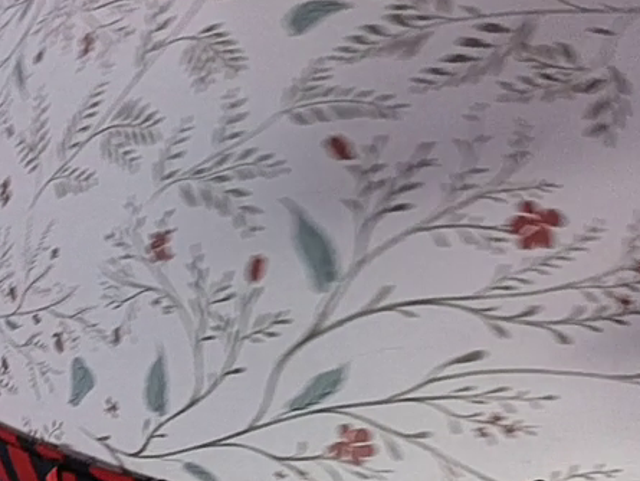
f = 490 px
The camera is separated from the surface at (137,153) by 0.194 m.
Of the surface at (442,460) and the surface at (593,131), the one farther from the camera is the surface at (442,460).
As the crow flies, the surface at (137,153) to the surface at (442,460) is 0.165 m.
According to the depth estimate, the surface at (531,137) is 0.125 m from the camera.
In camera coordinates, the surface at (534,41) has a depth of 0.123 m.
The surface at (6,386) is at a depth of 0.265 m.
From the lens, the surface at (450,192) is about 0.137 m away.
